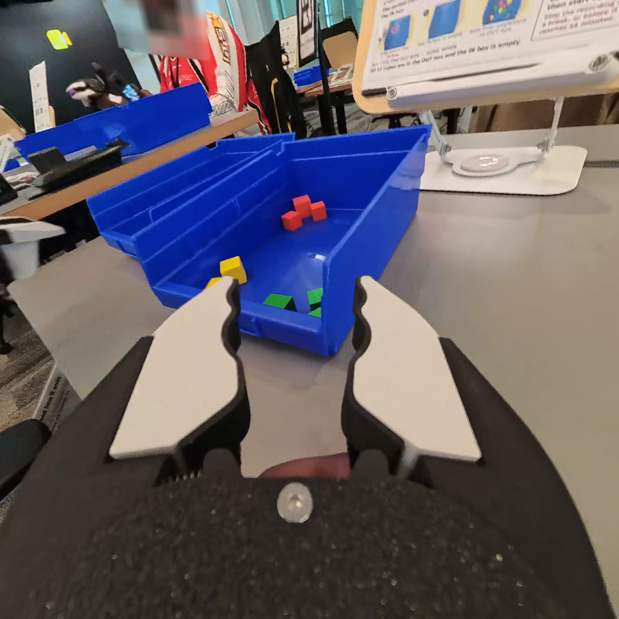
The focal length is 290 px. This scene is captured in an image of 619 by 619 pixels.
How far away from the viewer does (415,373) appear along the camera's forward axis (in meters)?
0.08

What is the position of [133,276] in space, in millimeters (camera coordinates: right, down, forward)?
(-270, -51, 437)

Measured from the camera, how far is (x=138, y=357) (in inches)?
3.21

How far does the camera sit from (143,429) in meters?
0.06

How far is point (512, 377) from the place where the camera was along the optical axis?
0.21m

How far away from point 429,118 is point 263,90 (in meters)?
1.31

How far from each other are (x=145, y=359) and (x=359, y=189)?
0.40 meters

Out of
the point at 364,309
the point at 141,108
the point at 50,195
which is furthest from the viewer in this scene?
the point at 141,108

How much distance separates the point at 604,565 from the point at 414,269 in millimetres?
234

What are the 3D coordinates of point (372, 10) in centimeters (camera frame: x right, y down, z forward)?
(8.2, -39.2, 37.3)

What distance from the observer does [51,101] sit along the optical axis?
2.75 metres

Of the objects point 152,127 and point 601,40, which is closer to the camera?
point 601,40

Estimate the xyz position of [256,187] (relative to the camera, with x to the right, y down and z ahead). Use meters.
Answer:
(-0.073, -0.168, 0.393)

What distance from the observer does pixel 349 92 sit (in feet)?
7.78

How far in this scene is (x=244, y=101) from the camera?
1.20m

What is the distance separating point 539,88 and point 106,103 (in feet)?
3.77

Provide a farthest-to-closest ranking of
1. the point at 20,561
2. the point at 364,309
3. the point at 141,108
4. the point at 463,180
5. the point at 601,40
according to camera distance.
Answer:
the point at 141,108 > the point at 463,180 > the point at 601,40 > the point at 364,309 > the point at 20,561

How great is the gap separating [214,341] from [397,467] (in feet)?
0.19

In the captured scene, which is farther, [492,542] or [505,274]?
[505,274]

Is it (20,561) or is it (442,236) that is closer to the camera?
(20,561)

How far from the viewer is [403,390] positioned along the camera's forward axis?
0.07 metres

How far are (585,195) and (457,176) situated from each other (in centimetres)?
15.5

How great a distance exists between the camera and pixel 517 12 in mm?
291
